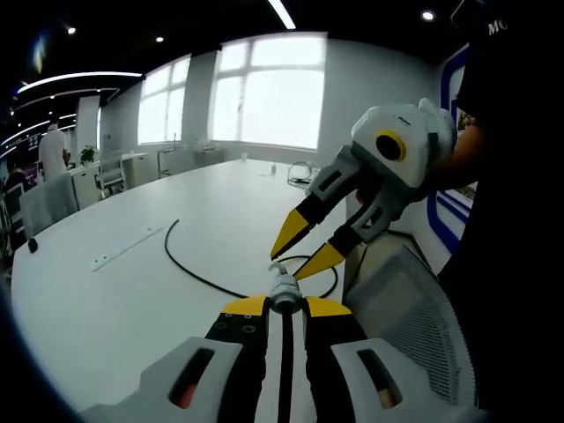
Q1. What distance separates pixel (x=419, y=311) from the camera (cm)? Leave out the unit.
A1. 18.9

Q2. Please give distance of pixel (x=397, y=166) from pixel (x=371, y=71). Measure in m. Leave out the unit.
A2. 2.494

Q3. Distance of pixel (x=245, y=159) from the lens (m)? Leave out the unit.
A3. 2.004

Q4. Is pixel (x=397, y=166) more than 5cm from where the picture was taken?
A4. Yep.

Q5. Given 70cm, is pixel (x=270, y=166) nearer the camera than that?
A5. Nope.

